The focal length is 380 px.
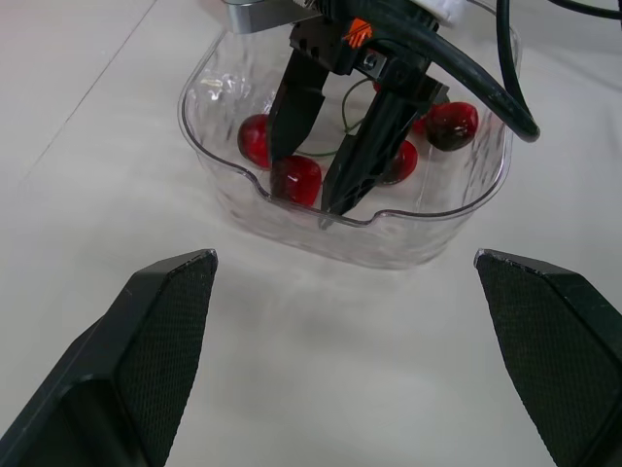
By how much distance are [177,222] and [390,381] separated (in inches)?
5.85

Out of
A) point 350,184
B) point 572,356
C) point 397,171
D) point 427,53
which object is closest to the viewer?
point 572,356

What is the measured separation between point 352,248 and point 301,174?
0.051 meters

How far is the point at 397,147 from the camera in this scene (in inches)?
6.67

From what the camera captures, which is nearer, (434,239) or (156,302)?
(156,302)

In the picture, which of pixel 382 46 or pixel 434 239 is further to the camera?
pixel 434 239

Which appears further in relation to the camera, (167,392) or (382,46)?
(382,46)

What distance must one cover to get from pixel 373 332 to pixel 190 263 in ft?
0.452

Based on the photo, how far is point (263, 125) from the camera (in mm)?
218

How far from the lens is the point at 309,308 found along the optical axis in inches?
8.07

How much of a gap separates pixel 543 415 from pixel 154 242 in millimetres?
204

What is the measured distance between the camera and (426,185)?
0.241 metres

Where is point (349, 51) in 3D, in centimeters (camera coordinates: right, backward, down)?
(1.3, -14.2, -6.7)

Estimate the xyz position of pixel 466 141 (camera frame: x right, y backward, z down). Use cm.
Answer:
(9.1, -23.0, -5.5)

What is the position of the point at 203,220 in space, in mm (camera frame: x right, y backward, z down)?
(-66, -229, -7)

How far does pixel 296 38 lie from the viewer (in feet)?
0.560

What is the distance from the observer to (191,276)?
3.29 inches

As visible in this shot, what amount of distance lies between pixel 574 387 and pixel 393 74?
4.56 inches

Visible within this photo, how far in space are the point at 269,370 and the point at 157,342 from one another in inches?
5.17

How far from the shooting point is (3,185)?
0.238 m

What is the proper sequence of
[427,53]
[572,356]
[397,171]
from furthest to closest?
1. [397,171]
2. [427,53]
3. [572,356]

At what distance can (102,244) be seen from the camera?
0.721ft

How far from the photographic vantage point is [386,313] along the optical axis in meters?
0.204
